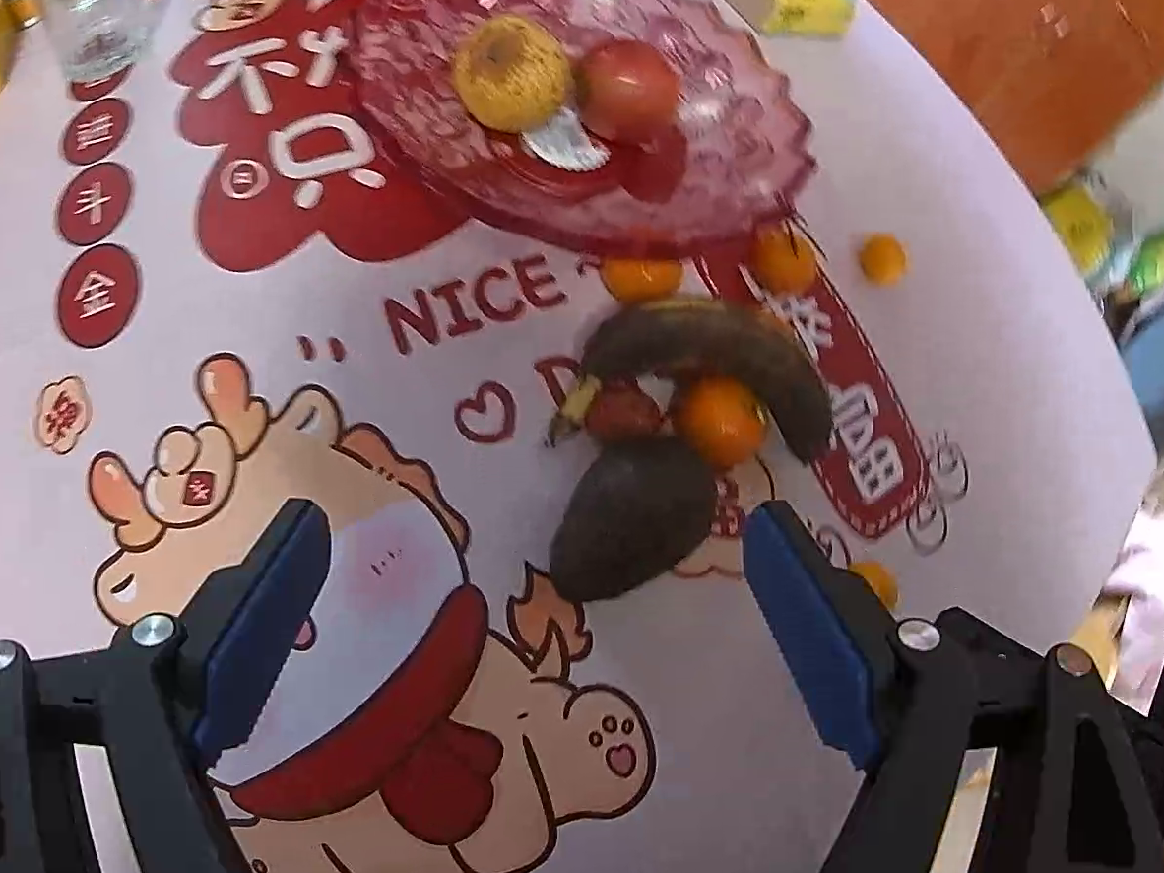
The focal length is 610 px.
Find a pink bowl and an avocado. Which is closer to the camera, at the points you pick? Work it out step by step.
Pink bowl: pixel (731, 193), depth ≈ 31.9 cm
Avocado: pixel (637, 528), depth ≈ 22.6 cm
Comparison: 22.6 < 31.9
Closer to the camera: avocado
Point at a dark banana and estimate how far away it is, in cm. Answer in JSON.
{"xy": [716, 356], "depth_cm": 25.9}
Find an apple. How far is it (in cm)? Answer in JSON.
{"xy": [629, 90], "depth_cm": 31.8}
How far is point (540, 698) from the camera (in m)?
0.228
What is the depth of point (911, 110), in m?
0.503
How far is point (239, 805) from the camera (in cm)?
17.9
